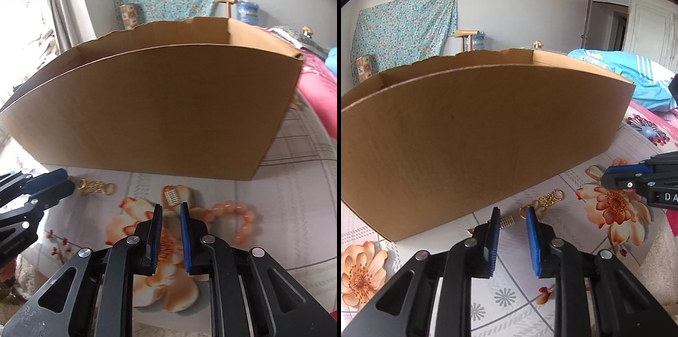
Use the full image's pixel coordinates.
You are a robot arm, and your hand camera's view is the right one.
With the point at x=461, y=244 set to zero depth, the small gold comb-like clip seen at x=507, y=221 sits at 5.5 centimetres.
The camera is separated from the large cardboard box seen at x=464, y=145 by 7.8 centimetres.
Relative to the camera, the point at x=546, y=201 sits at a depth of 14.4 centimetres.
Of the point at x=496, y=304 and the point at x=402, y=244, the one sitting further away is the point at x=402, y=244.
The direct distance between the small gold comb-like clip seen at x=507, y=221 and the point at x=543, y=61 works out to 28.3 centimetres.
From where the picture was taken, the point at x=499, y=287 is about 8.9 centimetres away.
